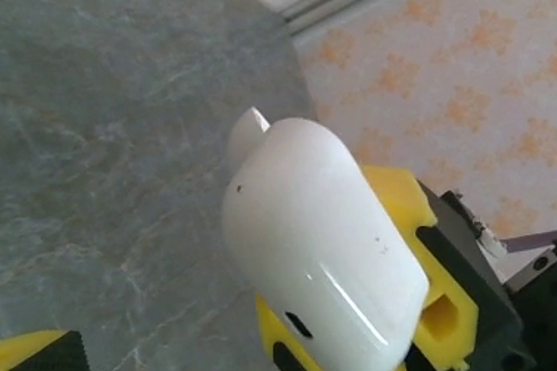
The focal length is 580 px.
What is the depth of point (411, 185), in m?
0.165
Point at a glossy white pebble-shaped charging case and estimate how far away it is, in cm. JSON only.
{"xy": [311, 234], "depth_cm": 11.2}
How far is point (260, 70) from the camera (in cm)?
57.8
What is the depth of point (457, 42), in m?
0.695
